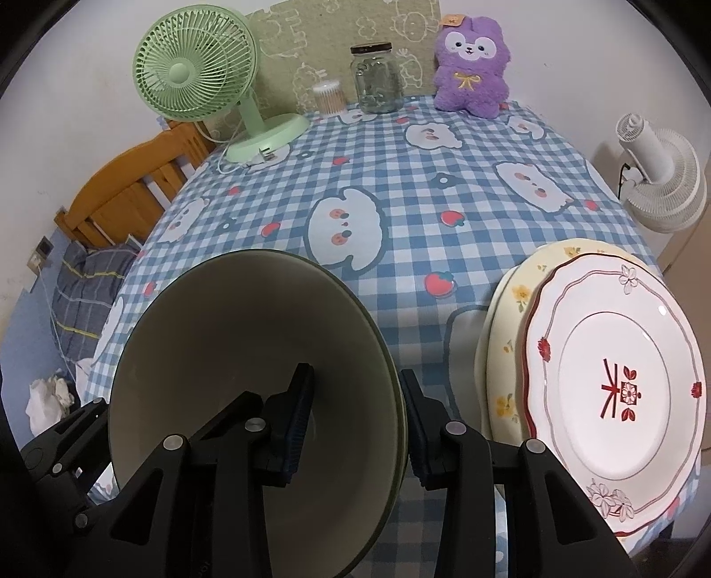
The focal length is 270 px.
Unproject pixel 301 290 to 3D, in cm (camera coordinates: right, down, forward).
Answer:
(-1.9, -0.6, 10.1)

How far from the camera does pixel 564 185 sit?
236 millimetres

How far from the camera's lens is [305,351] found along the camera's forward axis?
0.383ft

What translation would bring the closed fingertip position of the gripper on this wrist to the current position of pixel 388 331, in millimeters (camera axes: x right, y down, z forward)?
(23, -18, 60)

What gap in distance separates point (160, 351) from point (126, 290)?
0.296 m

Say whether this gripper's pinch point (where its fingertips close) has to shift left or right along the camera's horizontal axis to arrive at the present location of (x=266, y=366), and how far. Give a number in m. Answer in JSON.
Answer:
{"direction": "left", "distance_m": 0.043}

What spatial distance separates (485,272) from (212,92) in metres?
0.422

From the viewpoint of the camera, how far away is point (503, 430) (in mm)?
104

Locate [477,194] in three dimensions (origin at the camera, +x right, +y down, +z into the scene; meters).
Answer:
(0.129, -0.116, 0.246)

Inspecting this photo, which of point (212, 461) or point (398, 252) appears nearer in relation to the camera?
point (212, 461)

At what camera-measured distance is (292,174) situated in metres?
0.335

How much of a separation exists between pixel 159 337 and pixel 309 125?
485mm

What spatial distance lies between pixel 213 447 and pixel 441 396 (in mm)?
133

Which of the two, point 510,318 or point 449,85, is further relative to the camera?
point 449,85

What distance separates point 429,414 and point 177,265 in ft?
1.076

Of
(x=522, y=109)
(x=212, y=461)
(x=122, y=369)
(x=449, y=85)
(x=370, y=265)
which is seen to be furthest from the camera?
(x=522, y=109)

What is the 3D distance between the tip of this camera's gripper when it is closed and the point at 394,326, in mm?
71

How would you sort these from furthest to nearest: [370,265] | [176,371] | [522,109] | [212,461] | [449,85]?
[522,109] → [449,85] → [370,265] → [176,371] → [212,461]

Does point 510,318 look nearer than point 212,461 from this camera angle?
No

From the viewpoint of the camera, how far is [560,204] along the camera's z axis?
220 mm

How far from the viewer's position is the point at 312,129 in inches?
16.22

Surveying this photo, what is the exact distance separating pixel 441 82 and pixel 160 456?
0.558 m

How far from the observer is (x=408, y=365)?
0.569 feet

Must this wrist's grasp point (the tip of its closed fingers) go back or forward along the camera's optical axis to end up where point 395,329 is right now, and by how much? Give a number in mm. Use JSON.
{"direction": "forward", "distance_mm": 59}

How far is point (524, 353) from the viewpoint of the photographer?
112mm

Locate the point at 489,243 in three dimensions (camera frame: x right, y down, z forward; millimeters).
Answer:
(117, -53, 211)

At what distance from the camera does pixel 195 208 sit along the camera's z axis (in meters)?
0.350
